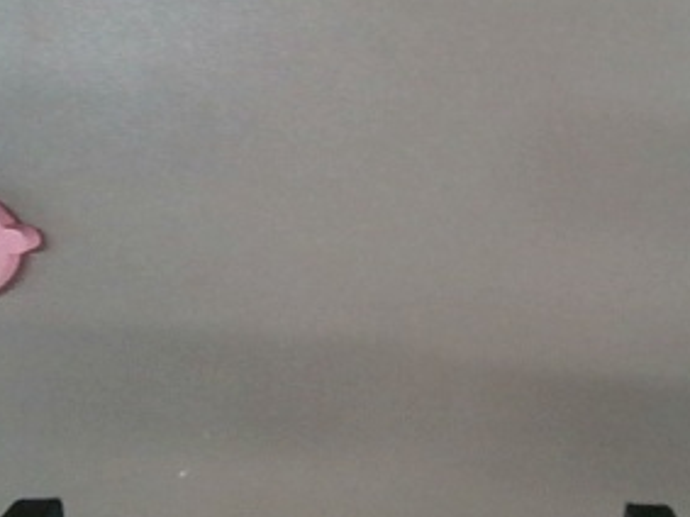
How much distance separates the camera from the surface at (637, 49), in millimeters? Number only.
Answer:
255
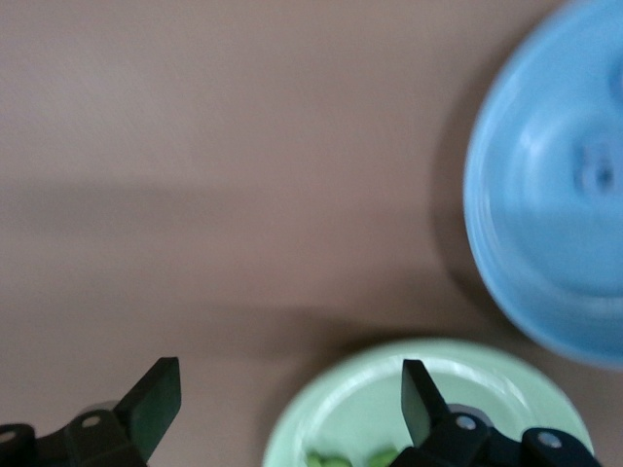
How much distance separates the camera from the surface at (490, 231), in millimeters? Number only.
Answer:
202
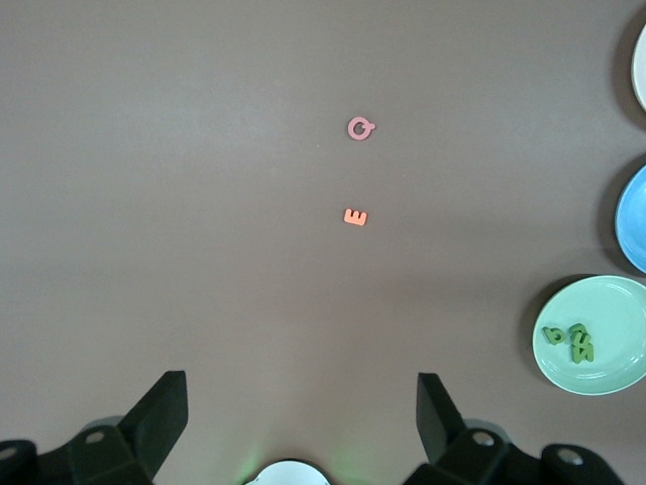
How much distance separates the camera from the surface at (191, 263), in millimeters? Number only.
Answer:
640
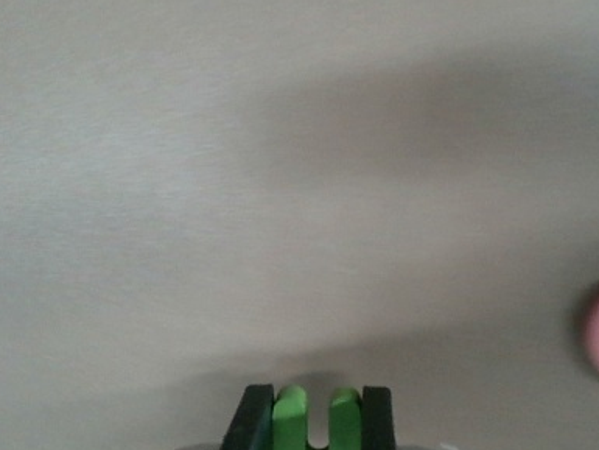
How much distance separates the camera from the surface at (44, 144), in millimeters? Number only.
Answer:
179
